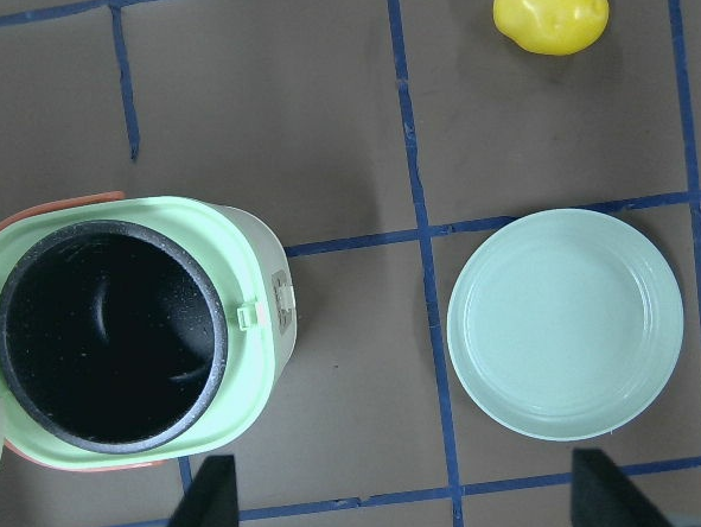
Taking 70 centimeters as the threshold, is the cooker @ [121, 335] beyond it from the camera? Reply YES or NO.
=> NO
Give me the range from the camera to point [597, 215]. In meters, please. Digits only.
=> 0.463
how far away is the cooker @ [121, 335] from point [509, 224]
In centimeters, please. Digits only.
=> 33.1
